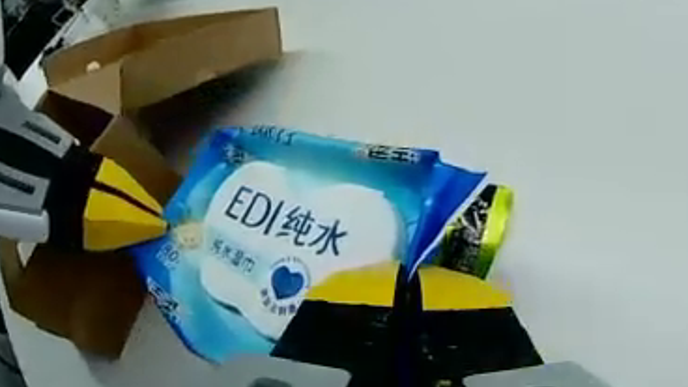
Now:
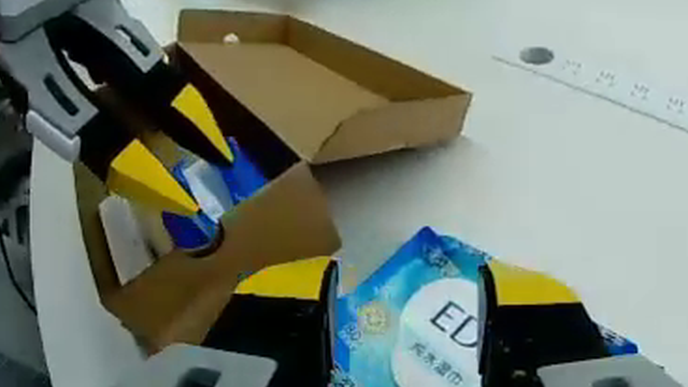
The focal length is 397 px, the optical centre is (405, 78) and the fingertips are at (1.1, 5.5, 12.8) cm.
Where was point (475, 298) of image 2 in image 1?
[265, 174]
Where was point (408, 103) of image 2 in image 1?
[194, 32]
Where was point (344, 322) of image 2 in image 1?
[162, 245]
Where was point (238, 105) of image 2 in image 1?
[83, 105]
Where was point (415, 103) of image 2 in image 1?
[204, 32]
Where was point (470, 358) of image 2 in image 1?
[258, 237]
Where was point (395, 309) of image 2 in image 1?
[201, 216]
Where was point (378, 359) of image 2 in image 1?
[193, 272]
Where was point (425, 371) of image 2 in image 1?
[225, 267]
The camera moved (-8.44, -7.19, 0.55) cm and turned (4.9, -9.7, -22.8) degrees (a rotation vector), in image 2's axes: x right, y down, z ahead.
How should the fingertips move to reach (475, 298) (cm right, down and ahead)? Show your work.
In image 1: (265, 174)
Lens distortion: too large to triangulate
Estimated depth ≈ 19.0 cm
Right of the camera ≈ 3.8 cm
Down from the camera ≈ 12.0 cm
Offset = (right, down, depth) - fingertips = (3.8, 12.0, 19.0) - (1.1, 5.5, 12.8) = (2.7, 6.5, 6.2) cm
Between the fingers? no
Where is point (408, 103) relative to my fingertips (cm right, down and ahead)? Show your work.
In image 1: (194, 32)
Lens distortion: too large to triangulate
Estimated depth ≈ 25.6 cm
Right of the camera = (x - centre x) * depth / focal length = (408 - 405) * 25.6 / 397 = 0.2 cm
Down from the camera = (y - centre y) * depth / focal length = (103 - 78) * 25.6 / 397 = 1.6 cm
Offset = (right, down, depth) - fingertips = (0.2, 1.6, 25.6) - (1.1, 5.5, 12.8) = (-0.9, -3.9, 12.8) cm
Between the fingers? no
